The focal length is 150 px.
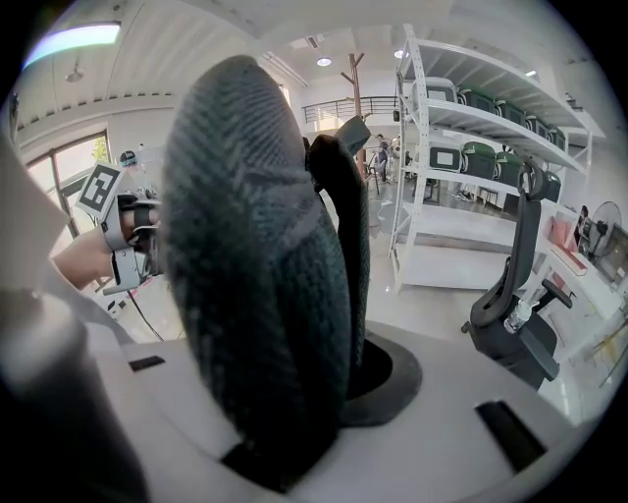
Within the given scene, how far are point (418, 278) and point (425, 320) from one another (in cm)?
35.8

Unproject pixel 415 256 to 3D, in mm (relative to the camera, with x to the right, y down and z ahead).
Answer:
(1038, 101, 1340)

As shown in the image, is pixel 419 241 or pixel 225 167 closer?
pixel 225 167

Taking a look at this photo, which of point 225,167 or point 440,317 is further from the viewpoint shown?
point 440,317

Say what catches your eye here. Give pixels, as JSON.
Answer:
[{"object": "thick padded strap", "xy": [259, 276]}]

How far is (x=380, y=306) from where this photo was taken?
1114mm

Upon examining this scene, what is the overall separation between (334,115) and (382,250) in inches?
266.79

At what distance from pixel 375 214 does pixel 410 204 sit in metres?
0.869

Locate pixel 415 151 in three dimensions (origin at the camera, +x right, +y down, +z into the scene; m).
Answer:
(0.803, -0.753, 0.916)

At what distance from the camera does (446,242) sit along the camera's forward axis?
4.701 ft

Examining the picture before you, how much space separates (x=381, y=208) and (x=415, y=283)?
5.277 ft

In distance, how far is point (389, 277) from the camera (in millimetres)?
1365

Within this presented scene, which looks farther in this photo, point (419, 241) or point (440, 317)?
point (419, 241)

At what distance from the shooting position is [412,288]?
1.179 metres

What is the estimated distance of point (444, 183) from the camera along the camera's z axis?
2.782m

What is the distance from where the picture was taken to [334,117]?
5254 millimetres

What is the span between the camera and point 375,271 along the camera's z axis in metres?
1.480

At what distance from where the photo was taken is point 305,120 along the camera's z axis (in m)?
5.707
